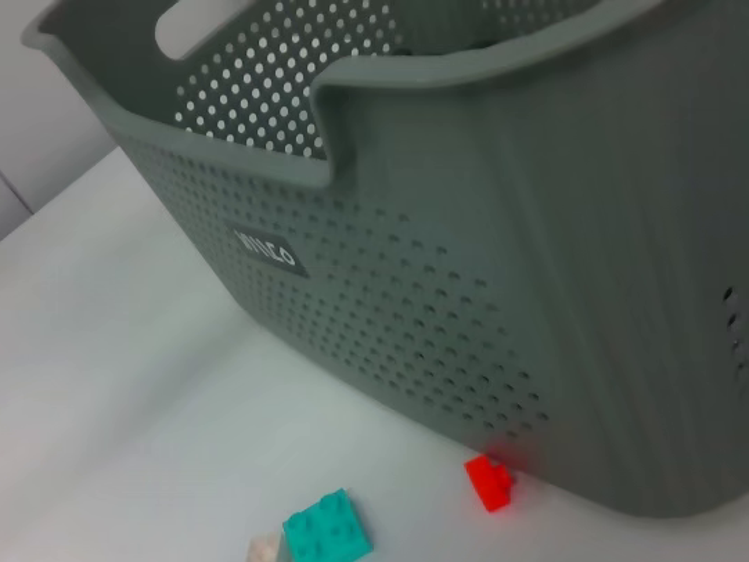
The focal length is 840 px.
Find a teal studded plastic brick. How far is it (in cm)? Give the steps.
Location: (326, 536)
Edges: (292, 556), (356, 519)
Span in pixels = √((356 - 292)² + (556 - 519)²) = 74 px
Actual span ≈ 3.1 cm
Distance = focal length × actual span / span in pixels = 840 × 3.1 / 74 = 35.2 cm
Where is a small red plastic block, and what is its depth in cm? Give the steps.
Location: (492, 481)
Edges: (480, 457), (505, 505)
Span in pixels = √((505 - 480)² + (505 - 457)²) = 54 px
Actual span ≈ 2.1 cm
Distance = focal length × actual span / span in pixels = 840 × 2.1 / 54 = 32.7 cm
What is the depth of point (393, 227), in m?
0.246
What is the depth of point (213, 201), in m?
0.360
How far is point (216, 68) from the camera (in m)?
0.489
